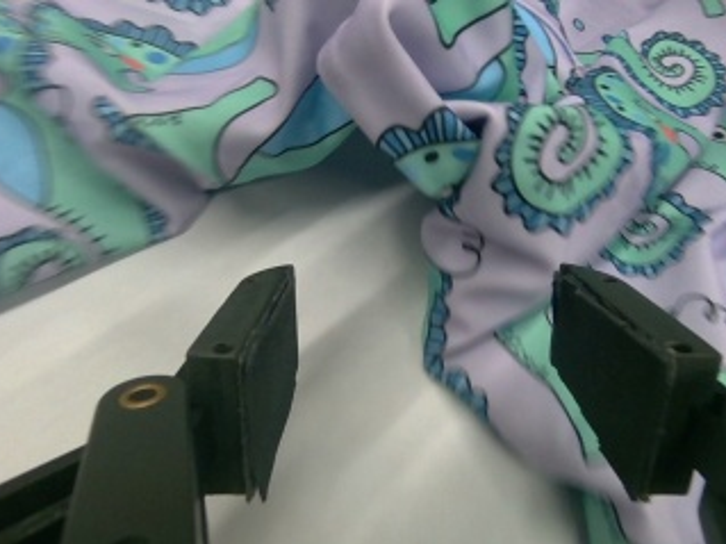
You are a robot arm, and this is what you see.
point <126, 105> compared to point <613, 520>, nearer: Point <613, 520>.
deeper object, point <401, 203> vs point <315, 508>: Point <401, 203>.
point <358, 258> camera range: 14.3 centimetres.
